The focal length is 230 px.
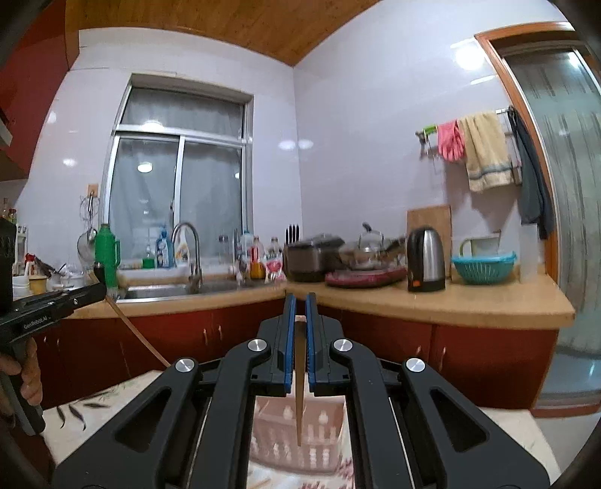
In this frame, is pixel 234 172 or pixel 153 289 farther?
pixel 234 172

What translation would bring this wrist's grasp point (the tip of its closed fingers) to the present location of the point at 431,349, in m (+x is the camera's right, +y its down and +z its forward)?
(0.369, 0.267, 0.401)

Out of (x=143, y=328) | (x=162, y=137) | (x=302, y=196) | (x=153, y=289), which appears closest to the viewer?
(x=143, y=328)

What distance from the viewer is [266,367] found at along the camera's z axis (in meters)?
0.071

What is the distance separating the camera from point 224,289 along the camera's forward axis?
42.56 inches

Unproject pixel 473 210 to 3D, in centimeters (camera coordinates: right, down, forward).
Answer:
(81.8, -15.3, 87.4)

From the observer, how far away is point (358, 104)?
4.557 feet

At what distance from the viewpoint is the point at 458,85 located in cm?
81.5

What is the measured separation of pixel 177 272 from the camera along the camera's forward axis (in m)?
1.302

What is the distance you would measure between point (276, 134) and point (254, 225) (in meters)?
0.828

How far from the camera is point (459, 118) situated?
797mm

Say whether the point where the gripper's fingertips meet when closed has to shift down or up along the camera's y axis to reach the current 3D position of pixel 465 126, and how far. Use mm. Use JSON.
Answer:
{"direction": "up", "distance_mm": 573}

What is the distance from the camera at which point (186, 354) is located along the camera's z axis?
30.76 inches

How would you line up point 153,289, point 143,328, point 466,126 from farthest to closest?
point 153,289 > point 466,126 > point 143,328

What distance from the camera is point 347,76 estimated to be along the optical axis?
1443 millimetres

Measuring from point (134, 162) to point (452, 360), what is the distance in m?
2.036

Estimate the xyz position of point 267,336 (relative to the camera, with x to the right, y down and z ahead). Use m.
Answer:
(-0.014, 0.038, 0.088)

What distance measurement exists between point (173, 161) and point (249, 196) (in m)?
0.667

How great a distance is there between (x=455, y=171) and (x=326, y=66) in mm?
1480

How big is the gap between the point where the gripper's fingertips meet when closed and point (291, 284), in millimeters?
1079

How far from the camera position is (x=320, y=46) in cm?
165.3

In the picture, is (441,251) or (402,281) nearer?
(441,251)

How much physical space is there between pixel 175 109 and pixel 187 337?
5.716ft

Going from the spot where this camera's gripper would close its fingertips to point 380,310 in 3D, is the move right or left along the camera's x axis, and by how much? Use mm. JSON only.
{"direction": "right", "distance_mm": 245}

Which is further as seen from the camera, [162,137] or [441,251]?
[162,137]

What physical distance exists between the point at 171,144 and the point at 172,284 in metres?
1.042

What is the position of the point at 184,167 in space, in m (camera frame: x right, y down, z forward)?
(-0.877, -0.563, 1.520)
